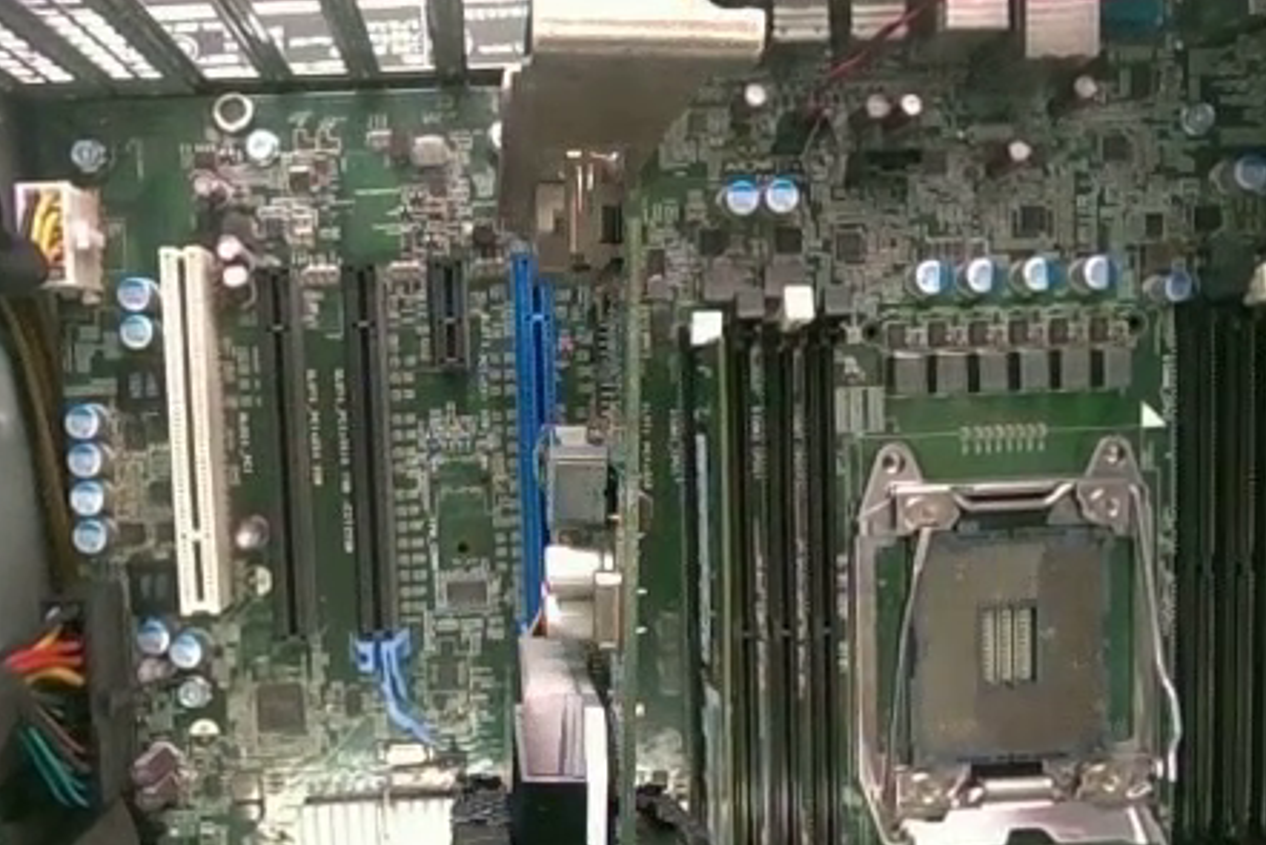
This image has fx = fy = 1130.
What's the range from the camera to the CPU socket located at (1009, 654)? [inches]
Approximately 11.1 inches
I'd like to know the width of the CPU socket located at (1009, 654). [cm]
Approximately 7.8 centimeters
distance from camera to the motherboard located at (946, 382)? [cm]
Approximately 27.5 centimeters
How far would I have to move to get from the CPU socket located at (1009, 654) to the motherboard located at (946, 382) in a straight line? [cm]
Approximately 7.1 centimeters
